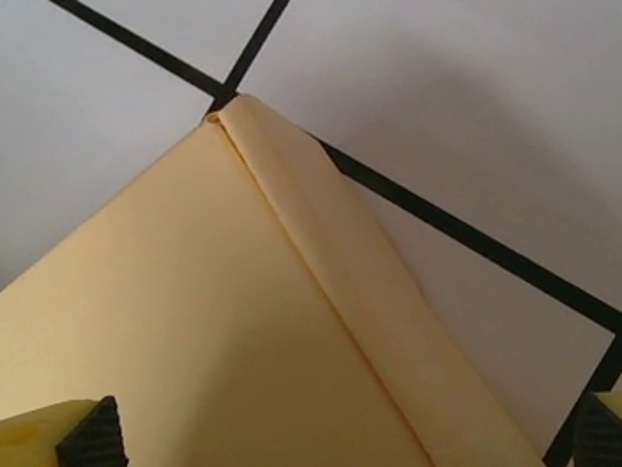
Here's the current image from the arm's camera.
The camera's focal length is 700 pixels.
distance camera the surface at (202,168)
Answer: 11.1 centimetres.
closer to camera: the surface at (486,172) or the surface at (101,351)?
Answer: The surface at (101,351).
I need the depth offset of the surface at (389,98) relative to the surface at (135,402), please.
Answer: 3.7 centimetres.
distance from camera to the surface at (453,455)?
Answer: 9.4 centimetres.
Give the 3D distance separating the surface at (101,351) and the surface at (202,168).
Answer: 3.3 centimetres.
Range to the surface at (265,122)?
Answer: 11.3 centimetres.
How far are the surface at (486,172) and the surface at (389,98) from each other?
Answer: 2.7 centimetres.
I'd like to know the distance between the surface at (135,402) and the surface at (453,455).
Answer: 4.9 centimetres.
